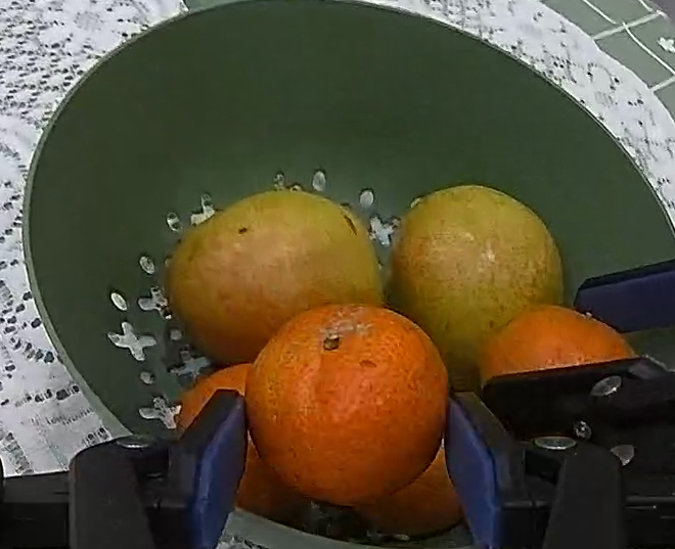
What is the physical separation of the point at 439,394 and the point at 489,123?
0.524 ft

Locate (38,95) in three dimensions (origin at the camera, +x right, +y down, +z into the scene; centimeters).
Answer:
(-13.5, -7.9, 31.8)

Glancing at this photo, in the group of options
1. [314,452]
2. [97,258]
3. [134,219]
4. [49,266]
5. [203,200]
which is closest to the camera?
[314,452]

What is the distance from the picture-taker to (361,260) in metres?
0.235

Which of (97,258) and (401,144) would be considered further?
(401,144)

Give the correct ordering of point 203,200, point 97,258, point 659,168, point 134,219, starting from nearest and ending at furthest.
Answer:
1. point 97,258
2. point 134,219
3. point 203,200
4. point 659,168

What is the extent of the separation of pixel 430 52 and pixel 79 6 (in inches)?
7.63

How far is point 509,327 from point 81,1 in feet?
0.922

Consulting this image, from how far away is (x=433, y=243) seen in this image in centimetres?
24.5

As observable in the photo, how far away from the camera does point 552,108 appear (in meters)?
0.266

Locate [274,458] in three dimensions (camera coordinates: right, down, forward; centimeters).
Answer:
(-1.2, 3.6, 14.7)

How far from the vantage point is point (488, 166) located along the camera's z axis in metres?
0.288

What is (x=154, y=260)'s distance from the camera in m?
0.272

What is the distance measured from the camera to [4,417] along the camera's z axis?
0.229m

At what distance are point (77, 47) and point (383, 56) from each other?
0.514 feet

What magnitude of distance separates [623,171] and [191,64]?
0.154 metres

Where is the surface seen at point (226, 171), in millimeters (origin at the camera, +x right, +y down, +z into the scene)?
(-43, -39, 290)

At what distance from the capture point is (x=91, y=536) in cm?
8.0

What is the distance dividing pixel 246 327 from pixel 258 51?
105mm

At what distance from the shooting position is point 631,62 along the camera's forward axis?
0.448 m

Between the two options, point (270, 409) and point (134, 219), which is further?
point (134, 219)

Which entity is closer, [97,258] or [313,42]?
[97,258]

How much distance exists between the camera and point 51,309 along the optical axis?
17.4 centimetres
